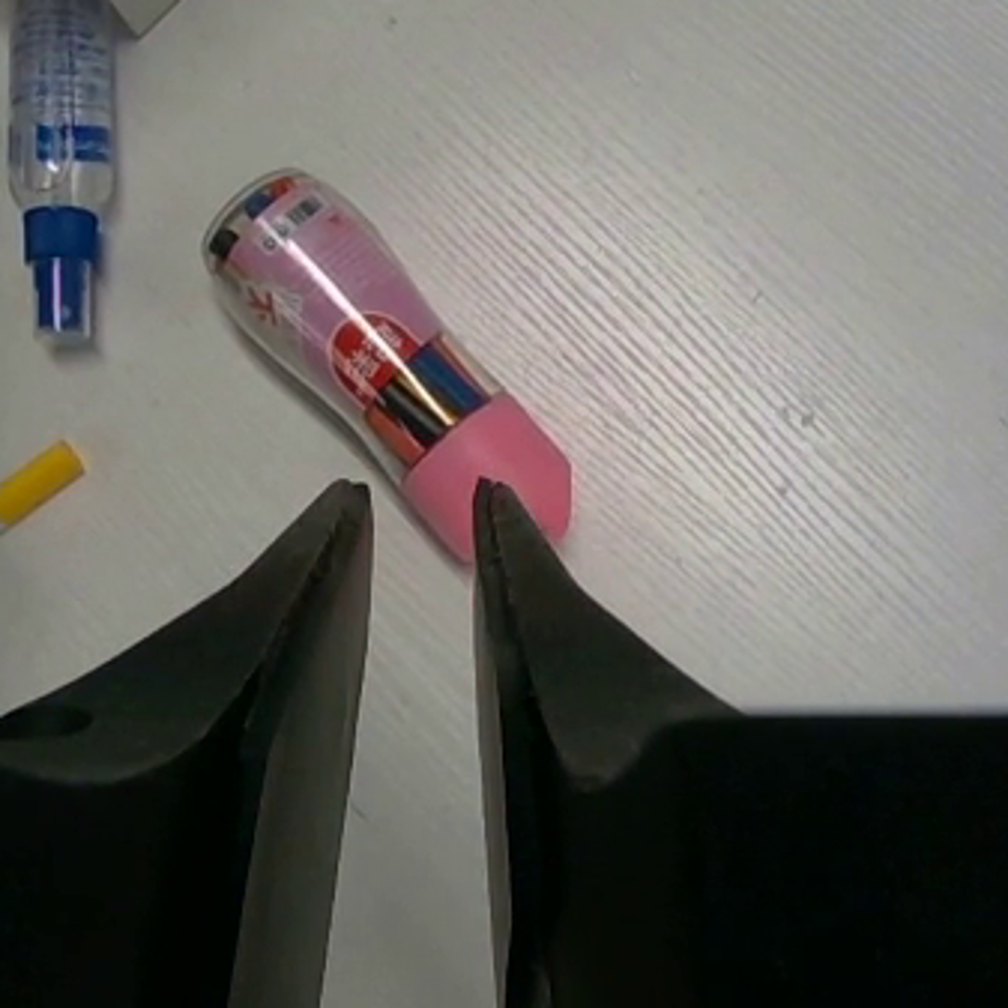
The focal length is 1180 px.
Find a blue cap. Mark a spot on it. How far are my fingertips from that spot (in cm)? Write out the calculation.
Where the fingertips would meet: pixel (420, 510), depth ≈ 14.9 cm
Blue cap: pixel (61, 234), depth ≈ 36.6 cm
Ahead = object depth − fingertip depth = 36.6 − 14.9 = 21.7 cm
Right of the fingertips ≈ -12.2 cm
Down from the fingertips ≈ -6.2 cm
Straight-line distance = √(ahead² + right² + down²) = √(21.7² + (-12.2)² + (-6.2)²) = 25.7 cm
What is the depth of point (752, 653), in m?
0.344
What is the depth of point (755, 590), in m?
0.347
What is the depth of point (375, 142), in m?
0.387
